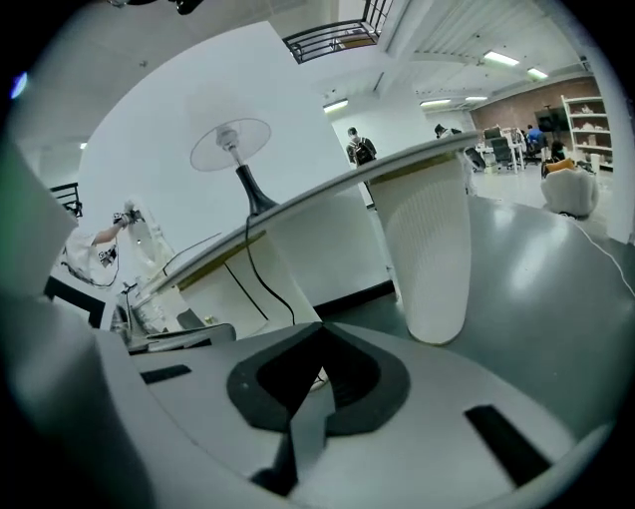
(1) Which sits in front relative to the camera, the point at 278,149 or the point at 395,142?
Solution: the point at 278,149
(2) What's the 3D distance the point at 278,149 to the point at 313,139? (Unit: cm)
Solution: 18.1 cm
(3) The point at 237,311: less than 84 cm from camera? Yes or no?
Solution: yes
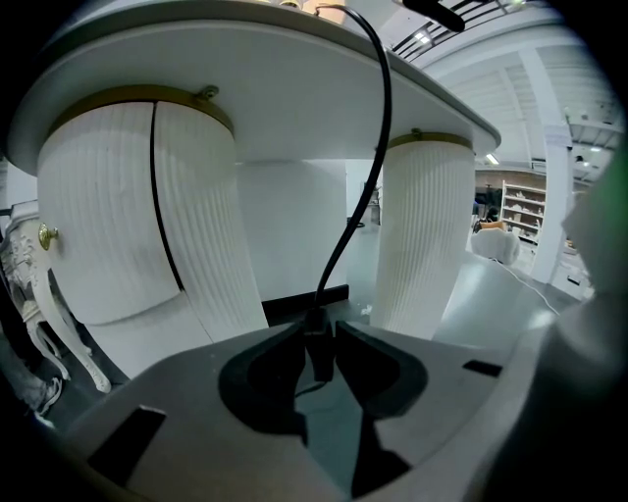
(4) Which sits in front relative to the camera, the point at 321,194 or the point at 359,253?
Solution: the point at 321,194
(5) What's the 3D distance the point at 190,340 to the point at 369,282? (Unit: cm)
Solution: 103.5 cm
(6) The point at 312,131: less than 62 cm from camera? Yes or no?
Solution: yes
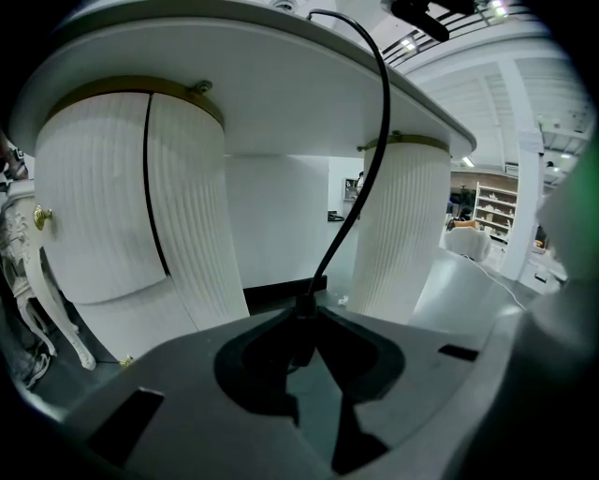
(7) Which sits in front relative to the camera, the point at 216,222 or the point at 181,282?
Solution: the point at 181,282
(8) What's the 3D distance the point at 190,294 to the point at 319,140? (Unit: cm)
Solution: 49.8 cm
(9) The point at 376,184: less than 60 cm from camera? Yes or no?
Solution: yes
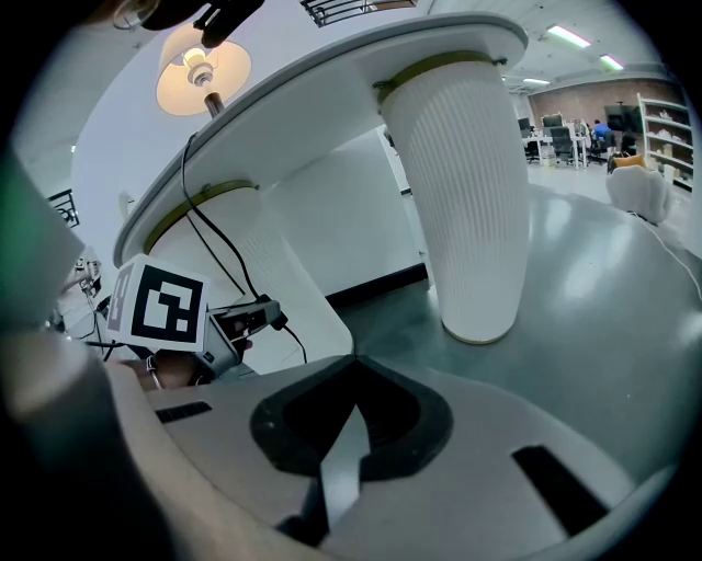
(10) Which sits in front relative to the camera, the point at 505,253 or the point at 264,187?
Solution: the point at 505,253
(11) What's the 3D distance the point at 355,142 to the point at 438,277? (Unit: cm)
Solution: 60.0 cm
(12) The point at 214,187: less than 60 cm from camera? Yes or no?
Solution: yes
